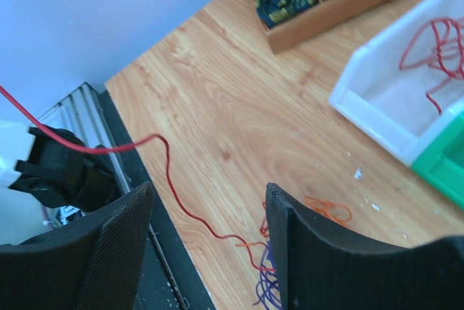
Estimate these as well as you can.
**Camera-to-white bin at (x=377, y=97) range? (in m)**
Approx. 0.355 m

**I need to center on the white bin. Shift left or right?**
Right

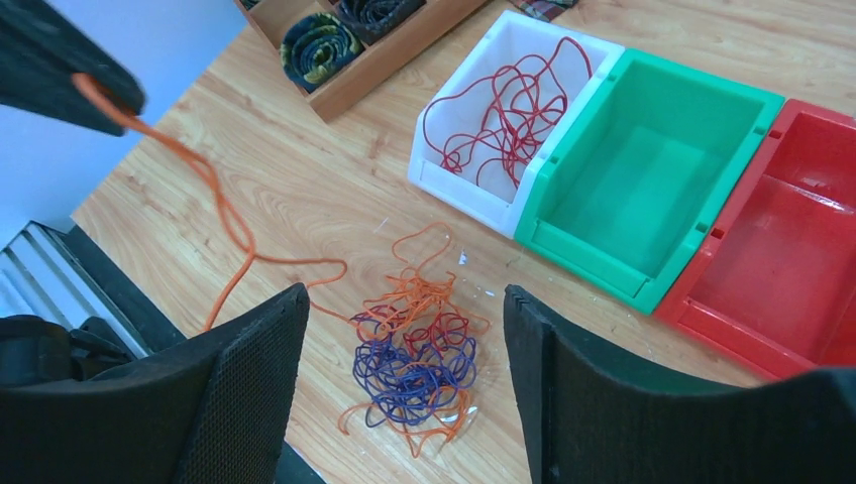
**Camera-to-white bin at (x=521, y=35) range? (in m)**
Approx. 0.406 m

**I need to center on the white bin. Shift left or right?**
Right

